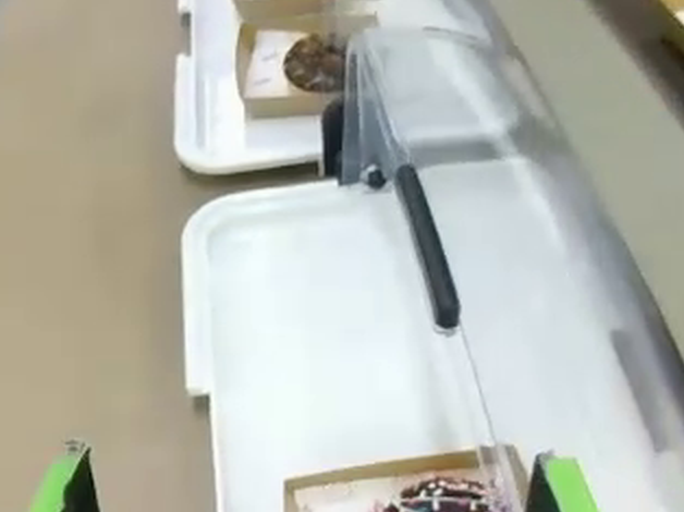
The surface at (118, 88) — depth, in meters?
0.776 meters.
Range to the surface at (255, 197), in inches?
24.4 inches.
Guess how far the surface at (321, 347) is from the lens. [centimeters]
54.7 centimeters.
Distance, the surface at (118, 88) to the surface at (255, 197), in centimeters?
25.6 centimeters.
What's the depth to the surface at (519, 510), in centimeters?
42.7 centimeters.
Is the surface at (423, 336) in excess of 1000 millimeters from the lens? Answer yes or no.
No.
